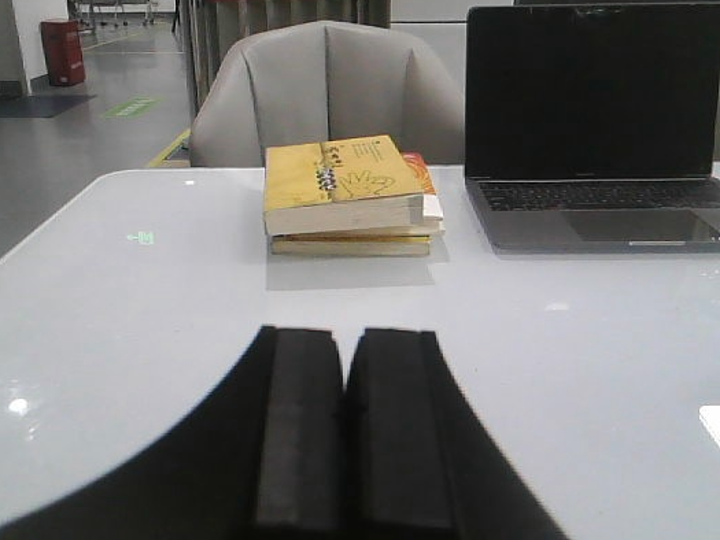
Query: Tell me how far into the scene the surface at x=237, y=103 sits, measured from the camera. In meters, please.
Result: 1.129 meters, roughly.
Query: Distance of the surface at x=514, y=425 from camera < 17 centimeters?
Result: no
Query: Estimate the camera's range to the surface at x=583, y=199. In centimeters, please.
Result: Its depth is about 77.3 centimeters.
